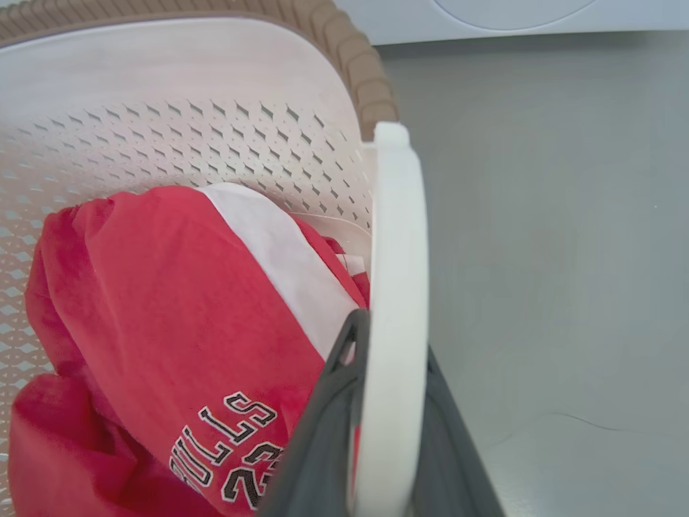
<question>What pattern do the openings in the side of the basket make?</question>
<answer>The side of the basket has rows of small diamond-shaped holes.</answer>
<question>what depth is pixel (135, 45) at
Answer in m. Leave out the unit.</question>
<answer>0.131</answer>
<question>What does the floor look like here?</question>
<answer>The floor is a plain, smooth grey surface.</answer>
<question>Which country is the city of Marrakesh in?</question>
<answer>Morocco</answer>
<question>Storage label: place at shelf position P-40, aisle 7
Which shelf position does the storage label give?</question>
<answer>The label gives shelf position P-40.</answer>
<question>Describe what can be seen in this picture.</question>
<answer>A red piece of clothing with a white band and dark lettering lies in a pale perforated basket on a grey floor, with dark gripper fingers and a long white piece in front.</answer>
